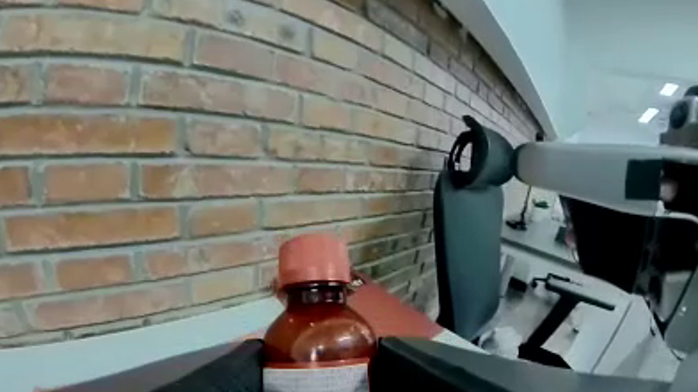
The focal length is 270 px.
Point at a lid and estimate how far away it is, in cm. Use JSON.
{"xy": [308, 258], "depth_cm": 9.7}
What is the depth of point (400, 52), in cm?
51.9
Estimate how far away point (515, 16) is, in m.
0.569
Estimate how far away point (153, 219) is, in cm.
31.9
